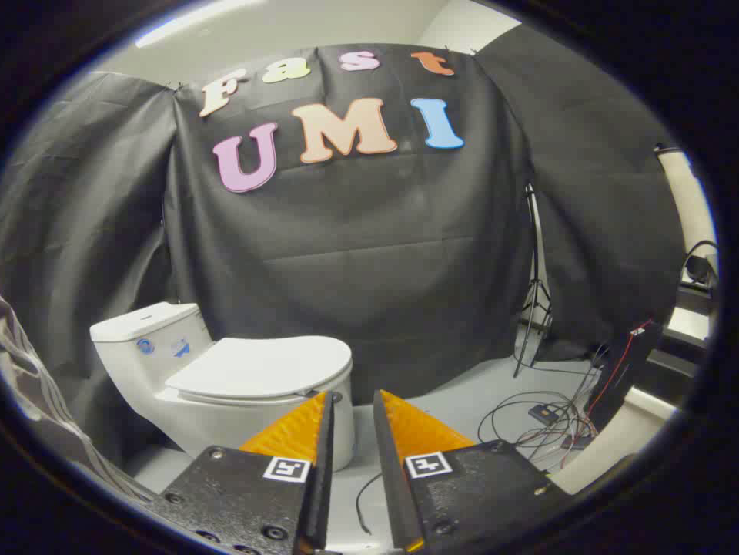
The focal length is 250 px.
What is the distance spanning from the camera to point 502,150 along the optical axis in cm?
83.5

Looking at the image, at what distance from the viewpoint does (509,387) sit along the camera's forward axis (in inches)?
37.12

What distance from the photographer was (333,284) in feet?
2.877

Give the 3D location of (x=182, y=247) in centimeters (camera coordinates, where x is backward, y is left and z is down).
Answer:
(-76.8, 73.4, -14.5)

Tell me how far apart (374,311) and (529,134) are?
1.218 meters

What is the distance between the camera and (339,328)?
0.912m

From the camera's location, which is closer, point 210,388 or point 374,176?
point 210,388

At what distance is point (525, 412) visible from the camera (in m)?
0.725

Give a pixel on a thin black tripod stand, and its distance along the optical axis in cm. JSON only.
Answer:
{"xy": [534, 285], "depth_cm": 105.3}

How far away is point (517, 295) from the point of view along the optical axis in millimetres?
1047

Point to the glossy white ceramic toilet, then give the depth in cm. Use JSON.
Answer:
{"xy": [195, 393], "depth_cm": 35.6}

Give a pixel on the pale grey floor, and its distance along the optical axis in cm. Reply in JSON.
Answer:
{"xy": [465, 405], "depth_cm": 89.7}

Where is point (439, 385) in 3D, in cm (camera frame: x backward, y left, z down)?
(-105.1, -34.5, 58.6)

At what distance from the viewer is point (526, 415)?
0.709 meters

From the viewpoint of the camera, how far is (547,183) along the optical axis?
0.838 metres

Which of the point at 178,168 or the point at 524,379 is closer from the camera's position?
the point at 178,168

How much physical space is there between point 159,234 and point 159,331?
582 millimetres

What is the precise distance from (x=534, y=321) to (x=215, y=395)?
1.548 metres

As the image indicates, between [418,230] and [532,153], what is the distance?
79.3 centimetres

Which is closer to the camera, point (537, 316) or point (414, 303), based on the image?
point (414, 303)
